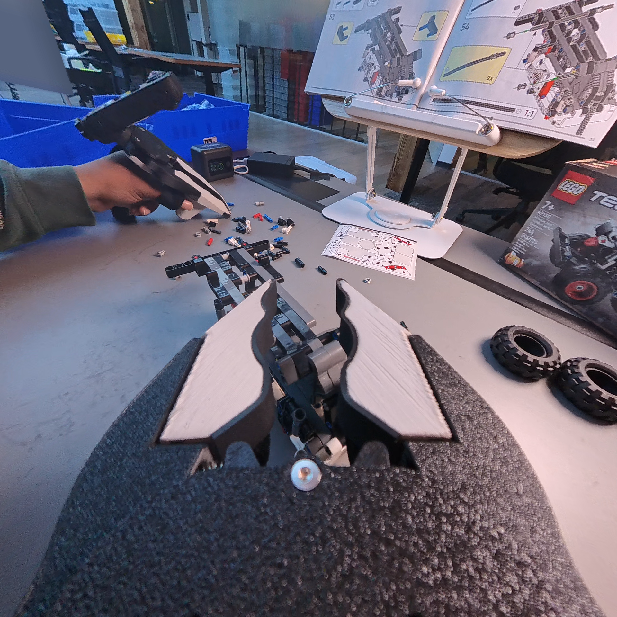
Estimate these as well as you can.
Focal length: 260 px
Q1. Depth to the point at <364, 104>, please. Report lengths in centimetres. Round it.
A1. about 36 cm

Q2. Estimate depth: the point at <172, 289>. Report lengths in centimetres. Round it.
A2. about 30 cm

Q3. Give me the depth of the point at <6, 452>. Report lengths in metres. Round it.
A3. about 0.17 m

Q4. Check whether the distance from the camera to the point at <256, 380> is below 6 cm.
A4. nope

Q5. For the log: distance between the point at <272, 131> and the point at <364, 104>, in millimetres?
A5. about 4410 mm

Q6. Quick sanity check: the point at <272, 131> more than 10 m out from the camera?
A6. nope

